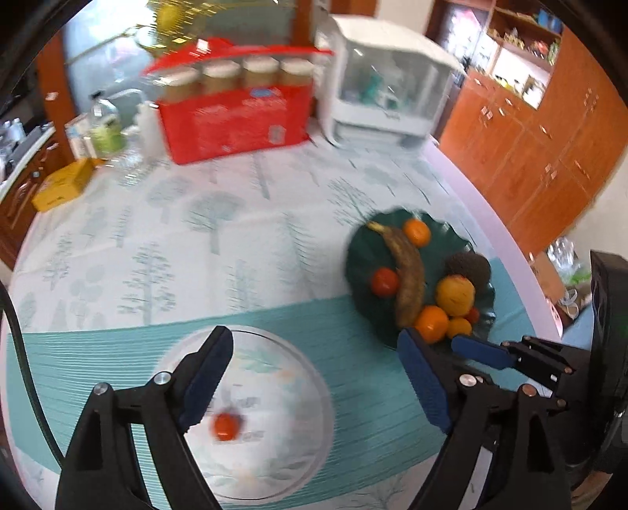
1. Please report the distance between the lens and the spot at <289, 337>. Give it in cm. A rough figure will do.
25
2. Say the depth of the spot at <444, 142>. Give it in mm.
1766
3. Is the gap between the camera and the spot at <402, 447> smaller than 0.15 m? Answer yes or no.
no
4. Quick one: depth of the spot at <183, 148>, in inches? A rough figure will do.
14
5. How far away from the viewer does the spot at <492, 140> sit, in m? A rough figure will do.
1.28
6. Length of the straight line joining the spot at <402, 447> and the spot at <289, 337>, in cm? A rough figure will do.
18
